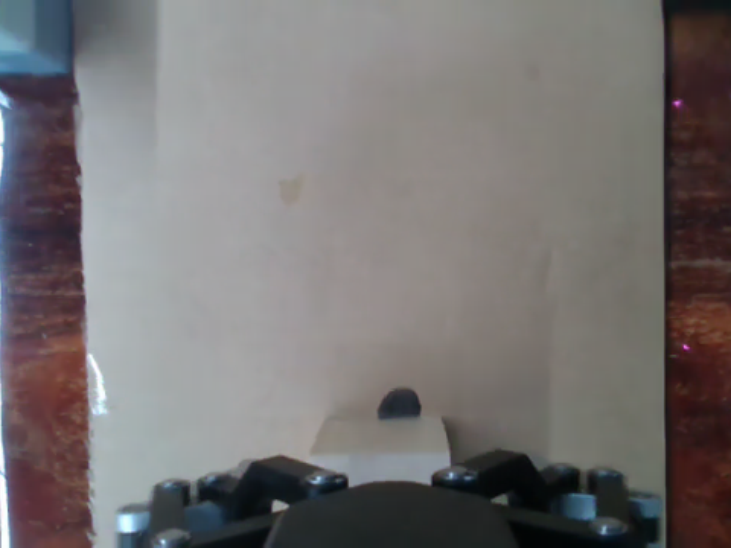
In three-dimensional space, how far apart are the spot at pixel (72, 468) and the spot at pixel (644, 382)? 305 millimetres
Distance from the spot at pixel (162, 306) to the spot at pixel (209, 445)? 77 millimetres
Need depth of the spot at pixel (207, 306) from the camera. 366 millimetres
I want to know how far the spot at pixel (72, 468) is from the camera. 374 millimetres
depth of the spot at pixel (209, 445) 369 millimetres
